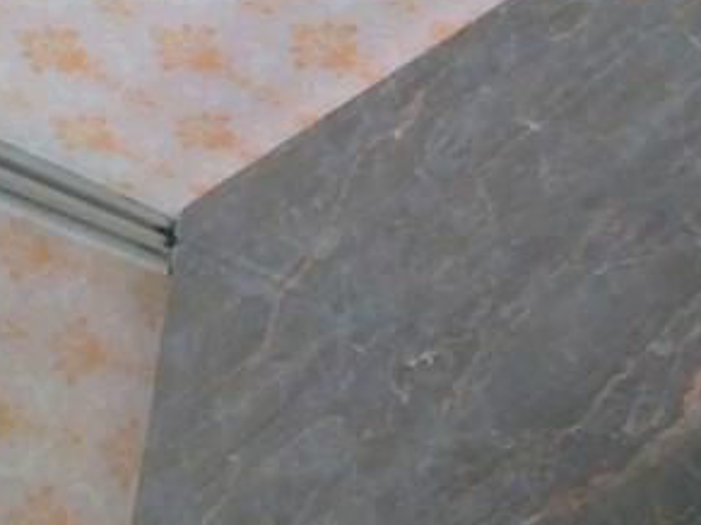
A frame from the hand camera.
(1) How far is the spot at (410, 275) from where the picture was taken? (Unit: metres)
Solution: 0.542
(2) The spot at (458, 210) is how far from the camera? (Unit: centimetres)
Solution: 53.0
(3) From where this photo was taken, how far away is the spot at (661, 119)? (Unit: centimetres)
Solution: 43.8
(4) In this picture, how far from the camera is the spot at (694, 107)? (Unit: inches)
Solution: 16.7
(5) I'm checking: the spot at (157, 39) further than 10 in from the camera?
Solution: Yes.
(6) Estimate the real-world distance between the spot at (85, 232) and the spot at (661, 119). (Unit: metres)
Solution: 0.533
